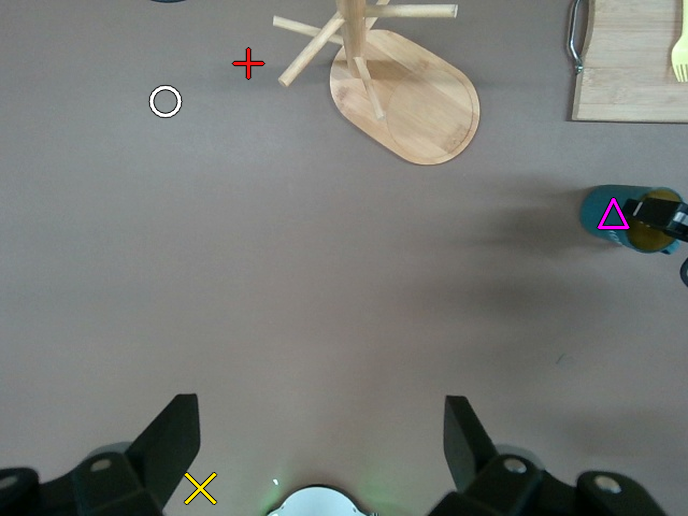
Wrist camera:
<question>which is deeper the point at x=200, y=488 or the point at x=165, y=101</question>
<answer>the point at x=200, y=488</answer>
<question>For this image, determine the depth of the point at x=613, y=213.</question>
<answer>20.4 inches</answer>
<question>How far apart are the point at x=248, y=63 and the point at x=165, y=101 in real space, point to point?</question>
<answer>5.3 inches</answer>
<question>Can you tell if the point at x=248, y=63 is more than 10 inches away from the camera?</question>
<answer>yes</answer>
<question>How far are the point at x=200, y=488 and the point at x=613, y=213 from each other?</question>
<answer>30.8 inches</answer>
